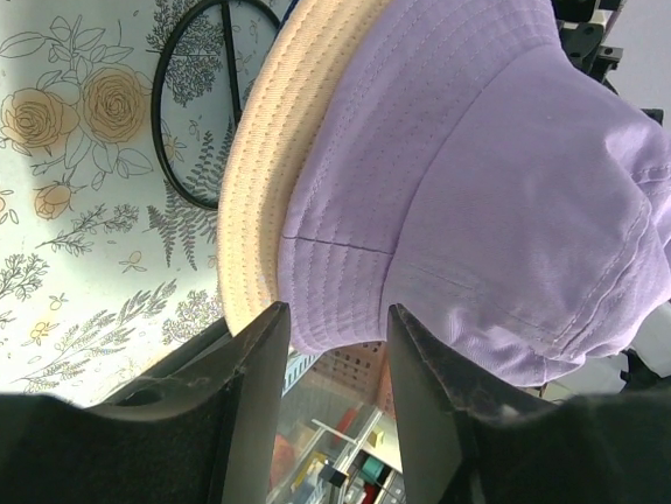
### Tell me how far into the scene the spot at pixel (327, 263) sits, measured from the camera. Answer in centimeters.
20.2 cm

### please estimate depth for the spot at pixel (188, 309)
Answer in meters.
0.344 m

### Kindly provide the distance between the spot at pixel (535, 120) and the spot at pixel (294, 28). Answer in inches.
3.9 in

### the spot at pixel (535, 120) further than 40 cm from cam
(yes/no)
no

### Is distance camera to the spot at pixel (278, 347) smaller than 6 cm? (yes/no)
no

